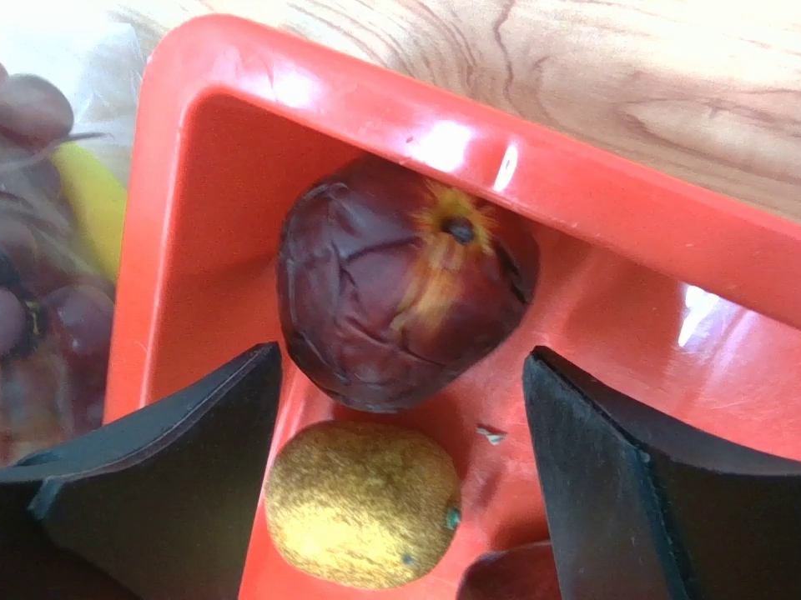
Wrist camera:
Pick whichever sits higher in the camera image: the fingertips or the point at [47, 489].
The fingertips

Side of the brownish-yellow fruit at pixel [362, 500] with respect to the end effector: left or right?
Left

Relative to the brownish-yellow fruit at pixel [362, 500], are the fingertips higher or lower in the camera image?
Higher

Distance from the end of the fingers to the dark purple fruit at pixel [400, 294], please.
About 0.035 meters

